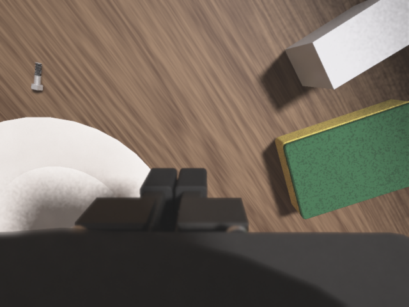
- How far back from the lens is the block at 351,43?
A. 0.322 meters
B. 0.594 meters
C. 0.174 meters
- C
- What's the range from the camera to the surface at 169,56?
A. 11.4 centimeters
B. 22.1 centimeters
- B
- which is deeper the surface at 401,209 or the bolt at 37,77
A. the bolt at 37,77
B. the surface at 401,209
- B
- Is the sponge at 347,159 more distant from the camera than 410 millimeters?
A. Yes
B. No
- B
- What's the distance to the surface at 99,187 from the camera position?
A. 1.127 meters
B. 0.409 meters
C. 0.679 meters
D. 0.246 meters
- D
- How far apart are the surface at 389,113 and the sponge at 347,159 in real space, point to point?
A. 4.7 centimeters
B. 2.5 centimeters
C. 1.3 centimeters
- A
